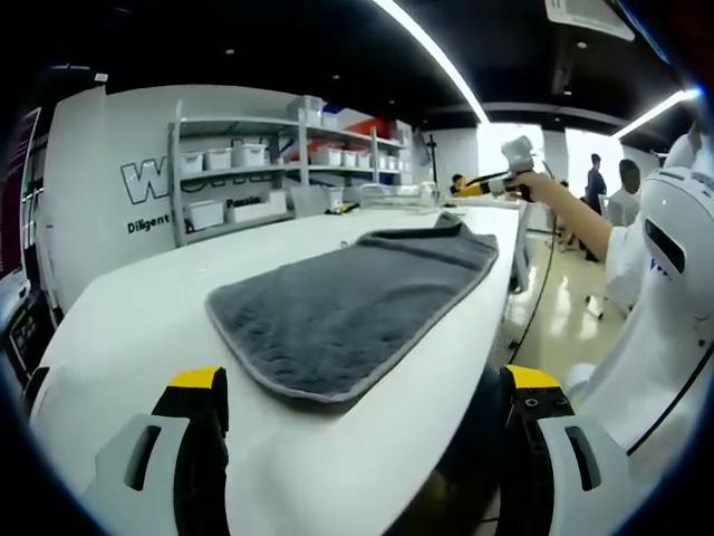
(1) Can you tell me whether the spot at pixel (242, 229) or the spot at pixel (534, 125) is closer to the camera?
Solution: The spot at pixel (242, 229)
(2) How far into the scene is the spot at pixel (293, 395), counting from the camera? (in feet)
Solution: Approximately 0.5 feet
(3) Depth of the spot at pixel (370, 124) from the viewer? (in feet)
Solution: Approximately 14.3 feet
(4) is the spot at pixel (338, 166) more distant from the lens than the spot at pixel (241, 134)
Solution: Yes
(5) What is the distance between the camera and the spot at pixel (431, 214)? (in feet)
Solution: Approximately 3.8 feet
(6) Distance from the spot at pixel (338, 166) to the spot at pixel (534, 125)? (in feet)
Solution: Approximately 15.9 feet
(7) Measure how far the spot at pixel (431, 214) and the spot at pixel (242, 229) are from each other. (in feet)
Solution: Approximately 7.3 feet
